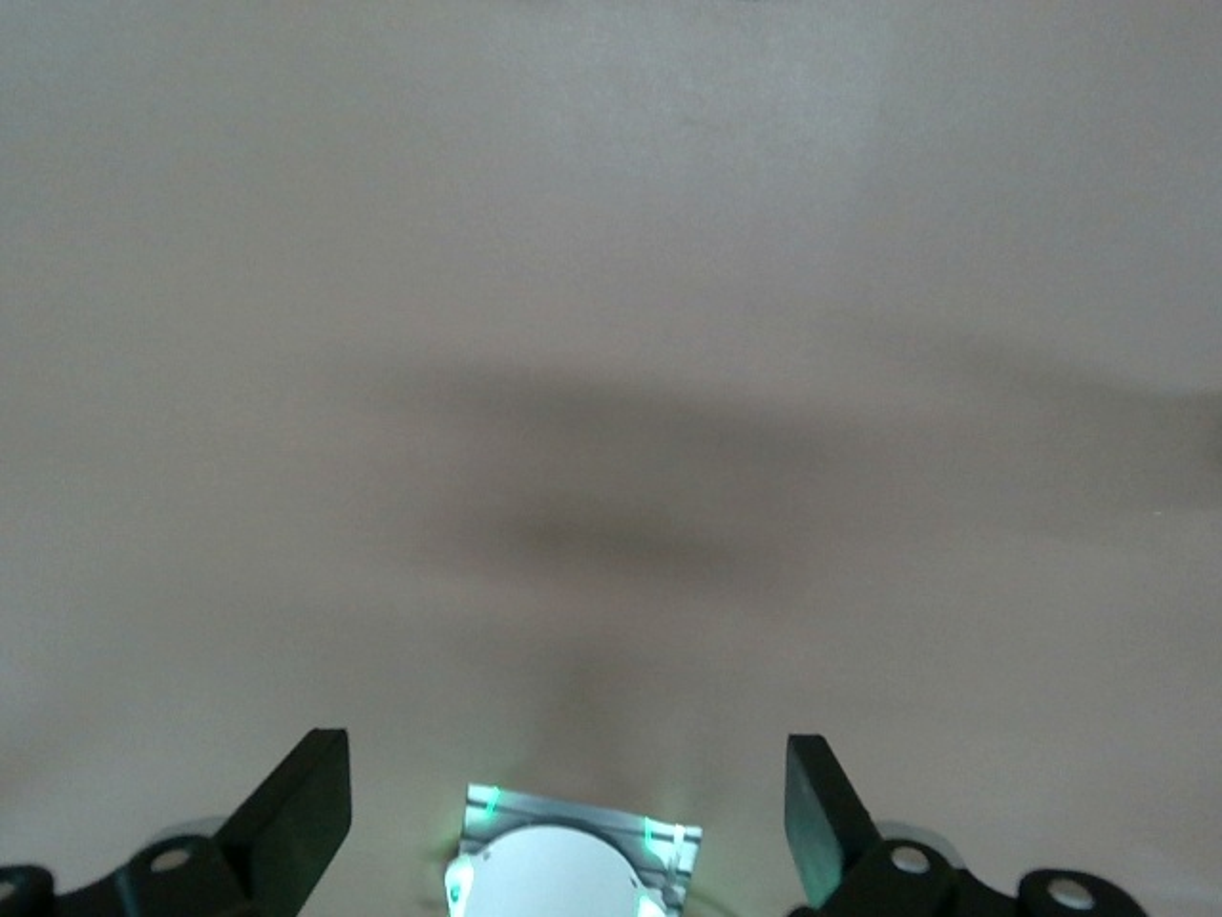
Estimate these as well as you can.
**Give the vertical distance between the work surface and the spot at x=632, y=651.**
0.0 cm

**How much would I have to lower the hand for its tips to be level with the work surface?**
33.7 cm

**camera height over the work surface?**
46.9 cm

